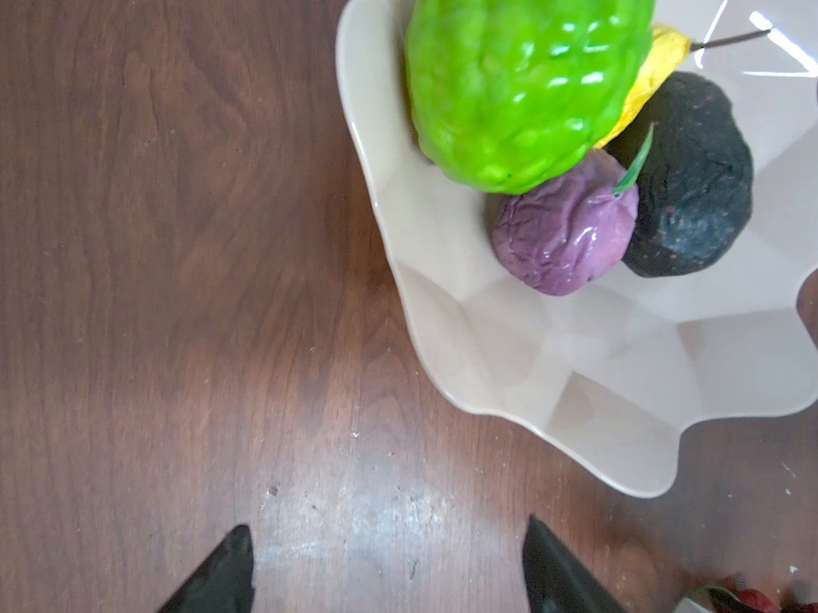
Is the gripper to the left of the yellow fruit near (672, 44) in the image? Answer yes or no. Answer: yes
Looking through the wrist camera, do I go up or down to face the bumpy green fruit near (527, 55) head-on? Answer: up
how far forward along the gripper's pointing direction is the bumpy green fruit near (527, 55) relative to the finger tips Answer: around 6.1 cm
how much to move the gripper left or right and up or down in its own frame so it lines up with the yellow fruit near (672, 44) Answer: right: 11.0 cm / up: 11.3 cm
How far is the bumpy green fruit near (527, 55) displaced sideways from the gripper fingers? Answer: right: 3.9 cm
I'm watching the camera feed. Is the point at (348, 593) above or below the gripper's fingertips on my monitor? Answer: below
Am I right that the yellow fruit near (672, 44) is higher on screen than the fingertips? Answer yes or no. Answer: yes
